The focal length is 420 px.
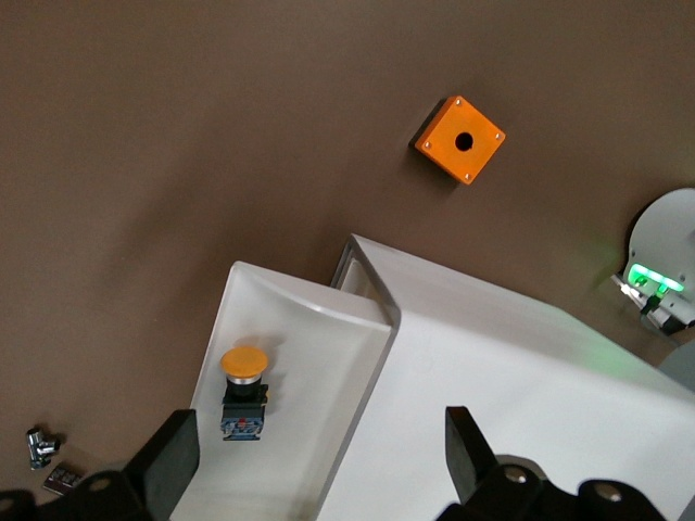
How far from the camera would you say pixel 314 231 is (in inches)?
22.49

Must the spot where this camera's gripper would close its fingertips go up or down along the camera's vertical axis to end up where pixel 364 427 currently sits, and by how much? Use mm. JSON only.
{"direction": "down", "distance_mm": 68}

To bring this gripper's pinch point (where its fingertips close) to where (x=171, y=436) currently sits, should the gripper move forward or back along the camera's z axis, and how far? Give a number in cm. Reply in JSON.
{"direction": "back", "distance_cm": 3.7}

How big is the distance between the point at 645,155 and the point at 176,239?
0.66 m

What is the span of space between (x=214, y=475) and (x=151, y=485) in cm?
32.9

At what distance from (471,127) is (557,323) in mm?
261

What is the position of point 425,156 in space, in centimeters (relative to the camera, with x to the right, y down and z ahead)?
(9.9, -14.0, 55.6)

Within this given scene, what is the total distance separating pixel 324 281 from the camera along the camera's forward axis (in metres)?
0.60

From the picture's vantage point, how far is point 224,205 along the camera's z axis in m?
0.55

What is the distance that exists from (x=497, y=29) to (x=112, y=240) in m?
0.56

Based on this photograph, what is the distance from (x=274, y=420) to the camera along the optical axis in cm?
38.8

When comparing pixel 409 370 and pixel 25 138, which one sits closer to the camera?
pixel 409 370

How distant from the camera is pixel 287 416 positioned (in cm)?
38.8

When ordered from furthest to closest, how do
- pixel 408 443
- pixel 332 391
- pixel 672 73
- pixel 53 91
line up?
pixel 672 73 > pixel 53 91 > pixel 332 391 > pixel 408 443

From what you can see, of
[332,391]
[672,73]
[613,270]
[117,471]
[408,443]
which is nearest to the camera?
[117,471]

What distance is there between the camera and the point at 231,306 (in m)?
0.35

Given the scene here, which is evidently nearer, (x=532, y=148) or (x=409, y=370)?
(x=409, y=370)

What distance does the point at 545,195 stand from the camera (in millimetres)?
597

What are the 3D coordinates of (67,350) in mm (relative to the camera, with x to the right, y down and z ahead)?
(-395, 123, 583)

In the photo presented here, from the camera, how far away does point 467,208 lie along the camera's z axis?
588 mm

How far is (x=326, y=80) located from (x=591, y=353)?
0.43 metres

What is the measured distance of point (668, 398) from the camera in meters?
0.37

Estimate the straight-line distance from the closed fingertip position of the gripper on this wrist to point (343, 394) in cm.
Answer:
22.5

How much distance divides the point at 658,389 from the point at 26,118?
0.73 meters

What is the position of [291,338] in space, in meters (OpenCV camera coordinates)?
(-0.050, 0.065, 0.359)

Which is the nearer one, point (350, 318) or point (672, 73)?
point (350, 318)

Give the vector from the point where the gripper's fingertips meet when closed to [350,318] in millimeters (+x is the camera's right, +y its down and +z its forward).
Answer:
(11, -19, 143)
